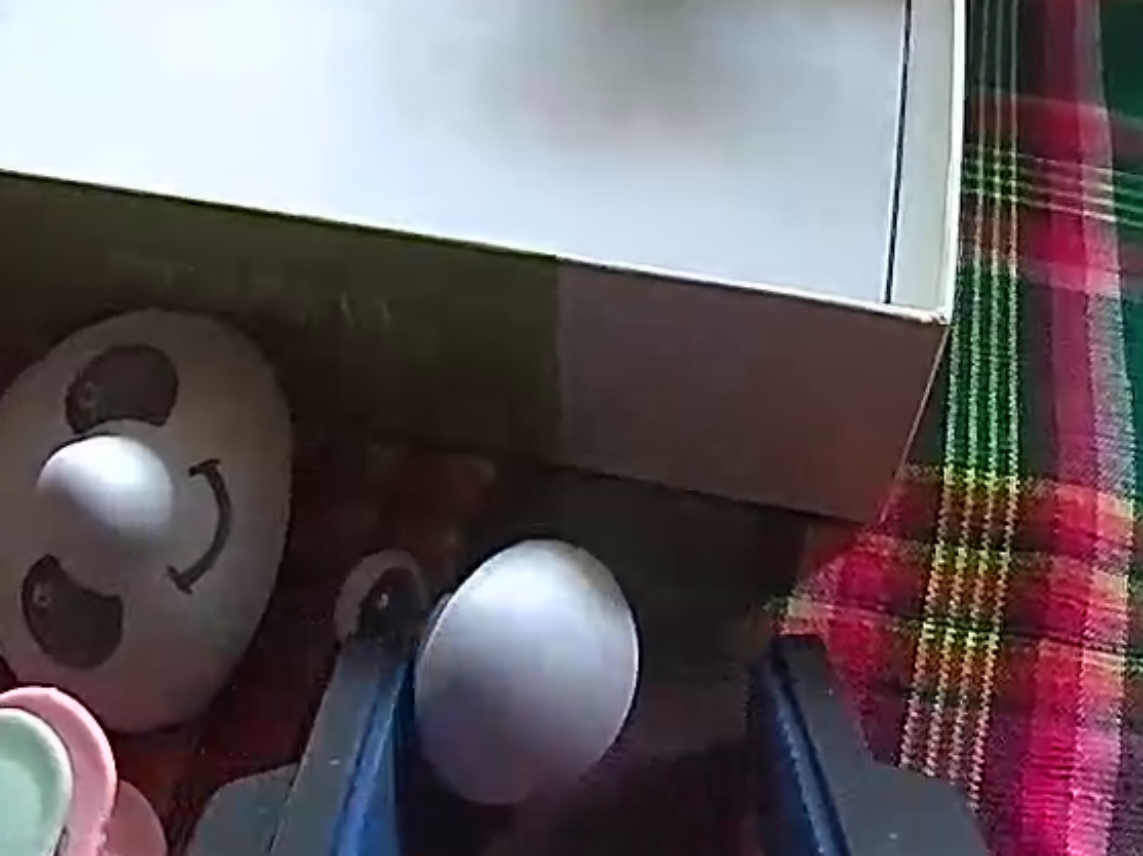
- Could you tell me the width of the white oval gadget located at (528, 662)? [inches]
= 0.9
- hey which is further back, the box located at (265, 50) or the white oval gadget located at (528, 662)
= box
